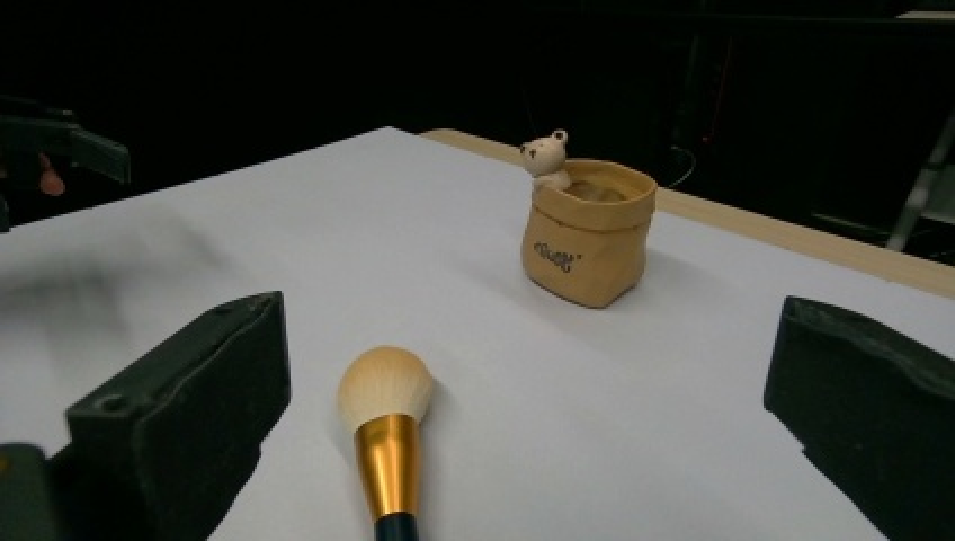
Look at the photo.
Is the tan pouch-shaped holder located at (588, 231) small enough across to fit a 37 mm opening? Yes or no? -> no
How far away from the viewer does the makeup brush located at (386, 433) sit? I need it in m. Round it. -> 0.21 m
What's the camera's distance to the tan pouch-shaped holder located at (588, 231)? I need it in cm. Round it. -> 29 cm
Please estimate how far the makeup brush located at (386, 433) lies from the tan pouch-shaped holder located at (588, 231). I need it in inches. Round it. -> 6 in
